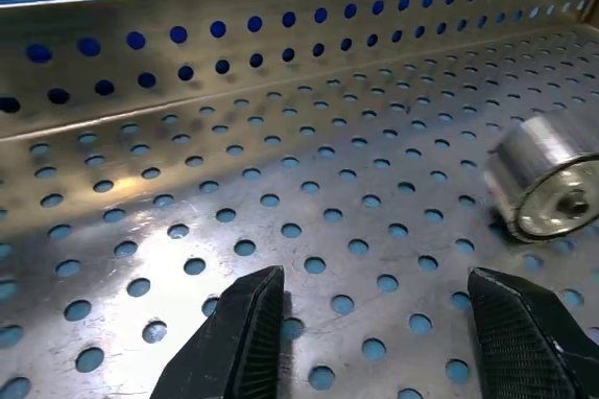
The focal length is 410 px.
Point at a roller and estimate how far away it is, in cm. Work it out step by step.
Pixel: (553, 186)
Endpoints: (531, 118), (584, 225)
Size in the image = sqrt((584 - 531)^2 + (225 - 118)^2) = 119 px
Physical size ≈ 4.0 cm
Depth = focal length * physical size / size in the image = 410 * 4.0 / 119 = 13.8 cm
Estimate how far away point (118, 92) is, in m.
0.16
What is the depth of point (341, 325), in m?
0.11
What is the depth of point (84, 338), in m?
0.10
